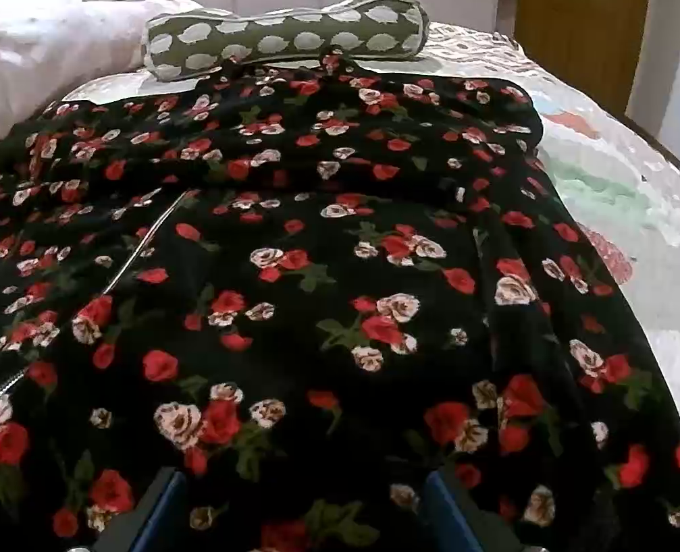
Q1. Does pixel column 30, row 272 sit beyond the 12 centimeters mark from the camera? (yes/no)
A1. Yes

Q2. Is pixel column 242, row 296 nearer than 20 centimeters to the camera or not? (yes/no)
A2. Yes

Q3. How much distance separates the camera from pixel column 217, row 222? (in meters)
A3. 0.203 meters or so.

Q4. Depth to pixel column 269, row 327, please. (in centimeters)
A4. That's 14.8 centimeters.

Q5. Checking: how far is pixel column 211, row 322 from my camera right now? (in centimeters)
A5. Around 14.8 centimeters.

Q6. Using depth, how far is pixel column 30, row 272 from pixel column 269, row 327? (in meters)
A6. Around 0.148 meters, point to point.

